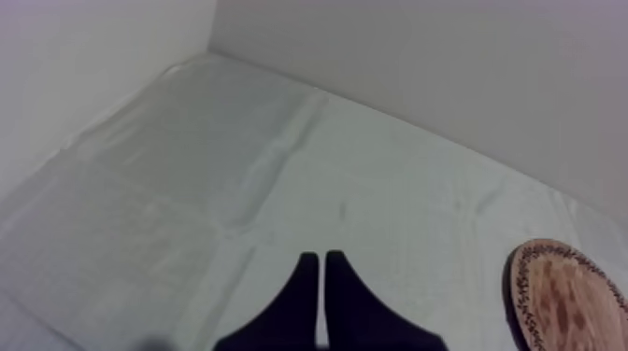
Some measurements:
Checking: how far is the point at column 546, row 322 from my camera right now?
about 12.7 in
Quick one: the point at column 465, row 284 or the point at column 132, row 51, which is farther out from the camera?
the point at column 132, row 51
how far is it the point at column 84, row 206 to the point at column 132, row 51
about 9.9 in
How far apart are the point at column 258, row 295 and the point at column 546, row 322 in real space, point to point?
about 12.5 in
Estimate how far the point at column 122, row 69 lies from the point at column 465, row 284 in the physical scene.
about 20.8 in
